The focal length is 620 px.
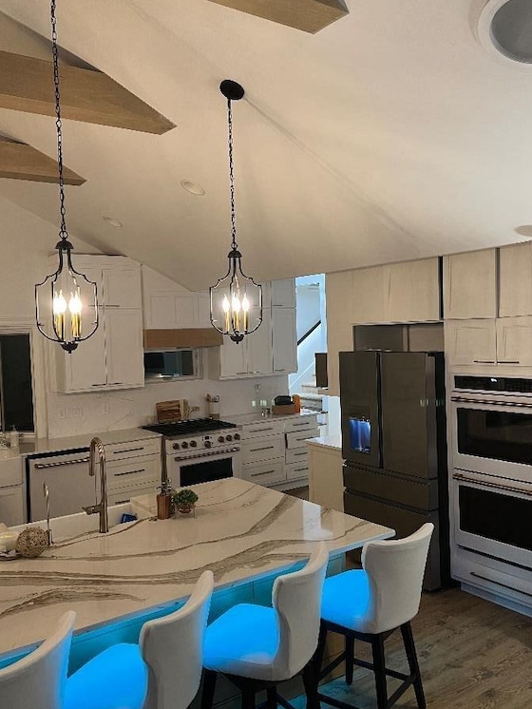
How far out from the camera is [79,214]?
5364 mm

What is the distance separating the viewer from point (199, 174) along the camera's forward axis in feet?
13.0

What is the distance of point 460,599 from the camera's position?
417 cm

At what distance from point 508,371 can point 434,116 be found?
73.8 inches

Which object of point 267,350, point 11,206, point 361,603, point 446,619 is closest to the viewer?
point 361,603

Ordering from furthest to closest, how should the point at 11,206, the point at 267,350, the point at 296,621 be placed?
the point at 267,350
the point at 11,206
the point at 296,621

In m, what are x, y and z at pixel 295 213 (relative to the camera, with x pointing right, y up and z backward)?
(0.20, 0.94, -4.13)

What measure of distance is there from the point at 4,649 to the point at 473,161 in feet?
8.78

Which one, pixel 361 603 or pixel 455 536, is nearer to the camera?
pixel 361 603

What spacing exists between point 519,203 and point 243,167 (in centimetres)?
157

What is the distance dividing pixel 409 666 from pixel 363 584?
58 centimetres

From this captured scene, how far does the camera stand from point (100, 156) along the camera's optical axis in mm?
4201

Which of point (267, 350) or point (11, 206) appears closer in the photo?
point (11, 206)

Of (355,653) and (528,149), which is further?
(355,653)

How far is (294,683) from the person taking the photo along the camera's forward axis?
3.07 m

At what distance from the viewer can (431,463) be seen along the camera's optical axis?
13.9 ft

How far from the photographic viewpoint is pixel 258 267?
5386 millimetres

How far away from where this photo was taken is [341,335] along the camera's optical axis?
5150mm

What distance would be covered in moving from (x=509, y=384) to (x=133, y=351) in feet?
11.5

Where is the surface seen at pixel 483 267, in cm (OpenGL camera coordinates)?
(138, 55, -398)

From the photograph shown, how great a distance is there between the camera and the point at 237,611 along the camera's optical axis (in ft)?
8.52

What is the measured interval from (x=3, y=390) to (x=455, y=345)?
3.98 metres

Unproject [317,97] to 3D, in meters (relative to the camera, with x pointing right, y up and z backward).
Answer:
(0.23, 1.13, -2.71)
